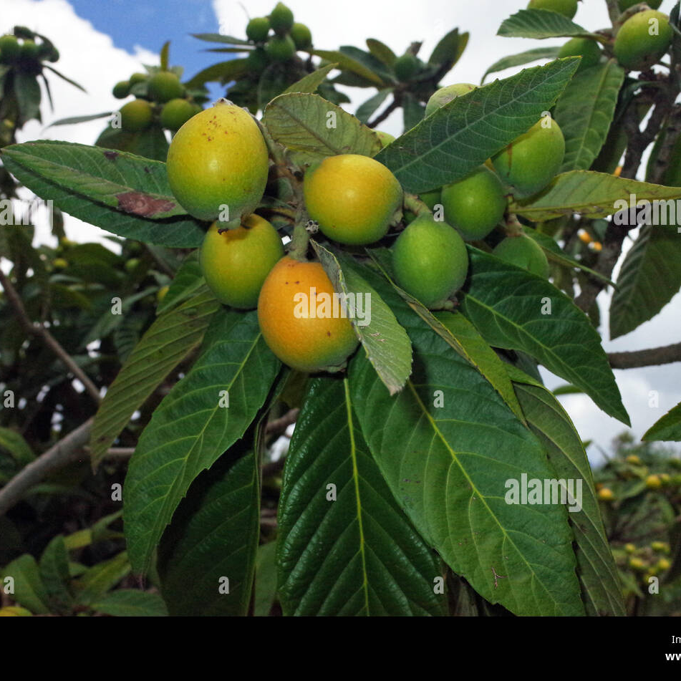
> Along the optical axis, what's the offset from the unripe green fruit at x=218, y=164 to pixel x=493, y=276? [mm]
58
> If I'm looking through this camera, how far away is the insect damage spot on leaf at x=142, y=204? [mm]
355
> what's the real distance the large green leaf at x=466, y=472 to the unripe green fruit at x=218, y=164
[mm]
142
